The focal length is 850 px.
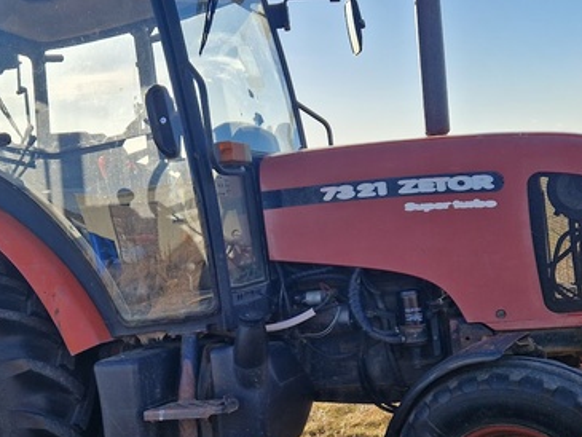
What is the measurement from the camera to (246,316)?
9.98 ft

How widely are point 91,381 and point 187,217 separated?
2.32 feet

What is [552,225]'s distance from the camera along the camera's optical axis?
2969 mm

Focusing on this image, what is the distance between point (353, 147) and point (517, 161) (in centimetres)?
56

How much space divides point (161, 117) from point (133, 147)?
0.75 feet

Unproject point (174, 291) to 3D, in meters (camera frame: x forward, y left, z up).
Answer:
(3.01, 0.42, -0.26)

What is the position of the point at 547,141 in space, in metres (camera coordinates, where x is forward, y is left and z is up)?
(2.98, -0.85, 0.25)

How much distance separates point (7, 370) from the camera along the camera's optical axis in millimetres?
2747

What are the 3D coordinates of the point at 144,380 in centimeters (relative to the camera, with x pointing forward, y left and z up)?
(284, 50, -55)

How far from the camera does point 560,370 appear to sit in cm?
260

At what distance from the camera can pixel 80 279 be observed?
302 cm

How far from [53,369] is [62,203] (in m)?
0.62

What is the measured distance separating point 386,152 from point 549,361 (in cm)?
92

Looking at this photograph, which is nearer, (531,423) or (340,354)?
(531,423)

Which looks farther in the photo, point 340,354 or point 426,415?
point 340,354

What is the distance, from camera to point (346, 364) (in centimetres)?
324

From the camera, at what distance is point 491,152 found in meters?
2.98

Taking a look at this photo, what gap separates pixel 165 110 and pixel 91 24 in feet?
1.75

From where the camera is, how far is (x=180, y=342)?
3.03m

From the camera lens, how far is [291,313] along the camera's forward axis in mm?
3228

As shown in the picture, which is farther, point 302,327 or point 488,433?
point 302,327
